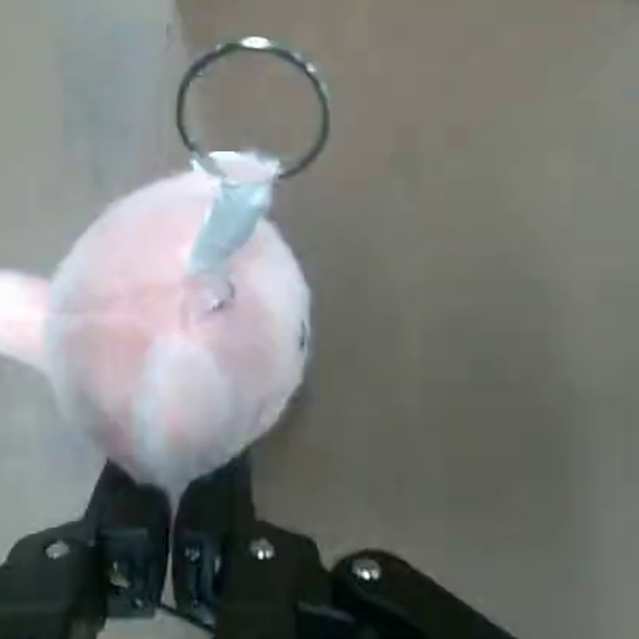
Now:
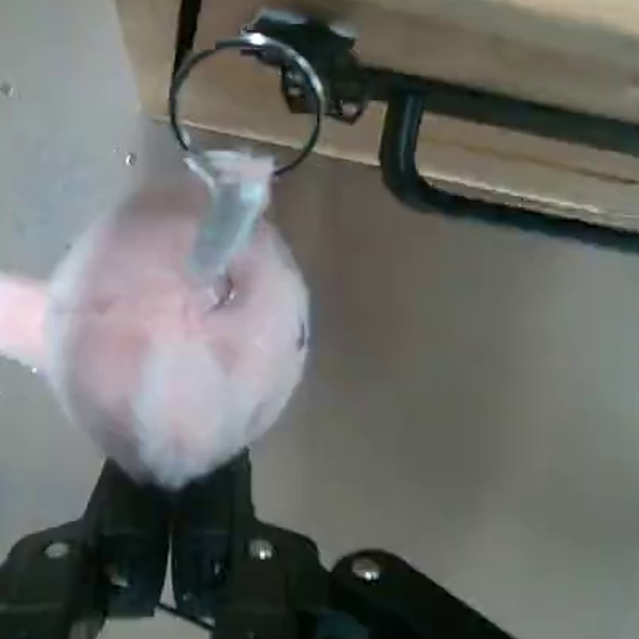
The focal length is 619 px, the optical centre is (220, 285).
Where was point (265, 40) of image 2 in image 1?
moved
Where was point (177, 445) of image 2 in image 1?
moved
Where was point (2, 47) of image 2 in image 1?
out of view
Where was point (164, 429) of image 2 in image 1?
moved
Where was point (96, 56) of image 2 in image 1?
out of view
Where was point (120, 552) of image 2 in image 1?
on the gripper
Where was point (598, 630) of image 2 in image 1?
out of view
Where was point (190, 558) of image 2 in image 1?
on the gripper
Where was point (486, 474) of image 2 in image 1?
out of view
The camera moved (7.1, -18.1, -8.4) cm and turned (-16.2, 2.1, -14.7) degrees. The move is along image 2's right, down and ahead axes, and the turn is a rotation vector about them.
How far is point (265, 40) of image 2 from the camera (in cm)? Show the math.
Same point in image 1: it moved, so can't triangulate
Depth by eye ≈ 13.0 cm
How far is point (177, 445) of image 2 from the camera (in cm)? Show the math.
Same point in image 1: it moved, so can't triangulate
Depth by eye ≈ 12.7 cm
